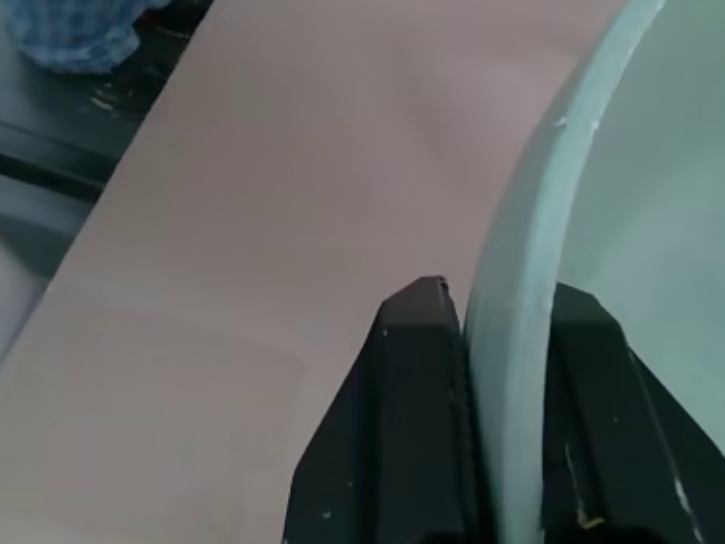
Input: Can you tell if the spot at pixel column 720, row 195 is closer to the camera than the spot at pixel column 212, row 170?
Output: yes
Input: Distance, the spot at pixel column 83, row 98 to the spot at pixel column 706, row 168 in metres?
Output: 1.019 m
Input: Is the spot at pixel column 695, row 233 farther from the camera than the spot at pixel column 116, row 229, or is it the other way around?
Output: the spot at pixel column 116, row 229
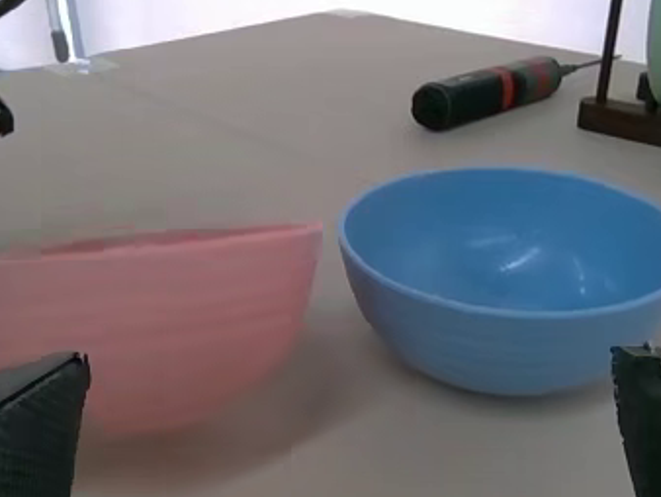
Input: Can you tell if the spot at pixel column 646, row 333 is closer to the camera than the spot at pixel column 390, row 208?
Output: yes
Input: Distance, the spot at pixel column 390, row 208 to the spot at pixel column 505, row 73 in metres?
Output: 0.311 m
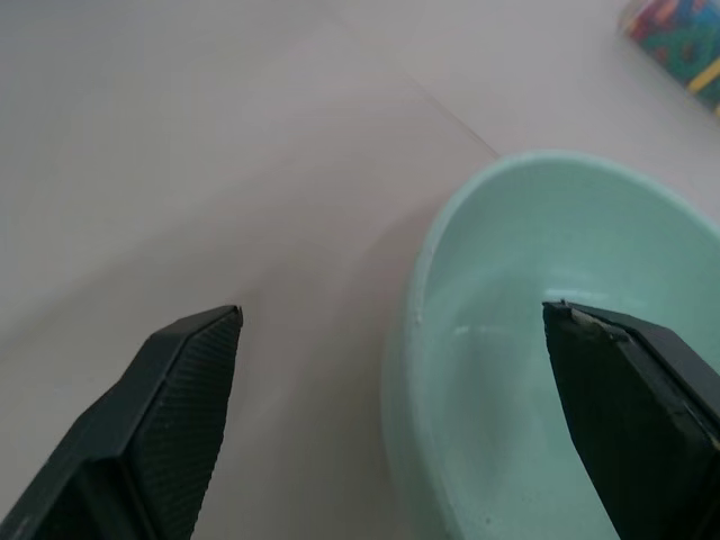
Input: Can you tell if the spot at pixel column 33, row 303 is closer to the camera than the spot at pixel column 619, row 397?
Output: no
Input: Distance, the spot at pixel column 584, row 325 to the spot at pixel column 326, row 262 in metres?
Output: 0.080 m
